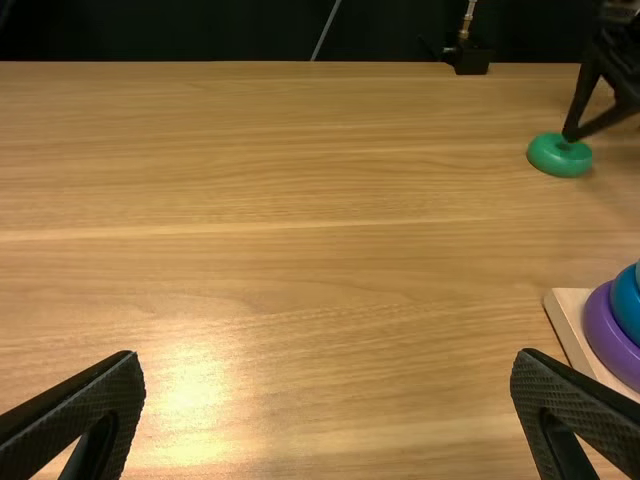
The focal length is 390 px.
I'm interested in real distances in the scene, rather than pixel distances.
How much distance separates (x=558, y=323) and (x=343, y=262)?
0.142 m

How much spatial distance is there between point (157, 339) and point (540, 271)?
266 millimetres

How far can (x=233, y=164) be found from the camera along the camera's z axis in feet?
1.214

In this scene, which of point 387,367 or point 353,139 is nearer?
point 387,367

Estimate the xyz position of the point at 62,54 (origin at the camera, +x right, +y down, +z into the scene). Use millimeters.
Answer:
(-369, -260, 548)

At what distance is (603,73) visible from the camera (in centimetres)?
29.6

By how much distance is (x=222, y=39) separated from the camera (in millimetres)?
556

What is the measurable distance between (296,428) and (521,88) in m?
0.526

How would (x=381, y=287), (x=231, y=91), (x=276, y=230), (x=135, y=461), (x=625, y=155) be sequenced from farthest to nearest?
(x=231, y=91) > (x=625, y=155) > (x=276, y=230) > (x=381, y=287) > (x=135, y=461)

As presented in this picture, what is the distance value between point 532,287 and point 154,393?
252 mm

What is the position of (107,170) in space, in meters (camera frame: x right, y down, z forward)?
(-0.198, -0.062, 0.355)

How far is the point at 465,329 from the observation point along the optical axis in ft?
0.810

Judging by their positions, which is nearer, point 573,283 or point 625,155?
point 573,283

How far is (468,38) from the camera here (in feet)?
1.836

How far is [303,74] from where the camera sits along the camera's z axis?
532 mm

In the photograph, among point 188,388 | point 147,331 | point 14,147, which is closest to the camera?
point 188,388

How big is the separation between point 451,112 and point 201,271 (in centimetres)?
35.2

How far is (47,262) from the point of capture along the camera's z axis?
27.3 cm

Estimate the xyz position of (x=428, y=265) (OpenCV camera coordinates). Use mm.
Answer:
(77, 20, 285)

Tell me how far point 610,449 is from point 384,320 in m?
0.194

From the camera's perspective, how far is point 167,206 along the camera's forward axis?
32.2 centimetres

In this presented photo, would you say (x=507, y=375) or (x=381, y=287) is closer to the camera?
(x=507, y=375)

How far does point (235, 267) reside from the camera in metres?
0.277
